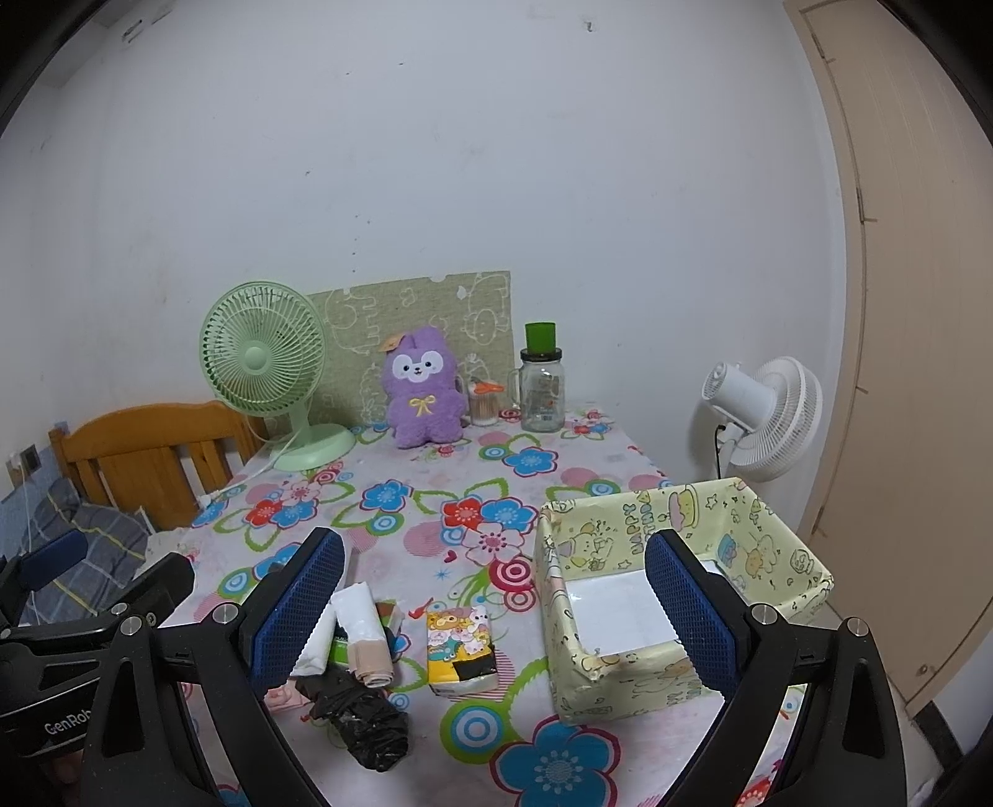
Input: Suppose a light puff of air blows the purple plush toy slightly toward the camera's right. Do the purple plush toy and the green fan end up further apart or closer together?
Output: Further apart
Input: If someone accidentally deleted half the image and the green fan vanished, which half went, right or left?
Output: Left
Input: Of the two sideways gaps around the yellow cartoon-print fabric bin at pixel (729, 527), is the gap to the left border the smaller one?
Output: No
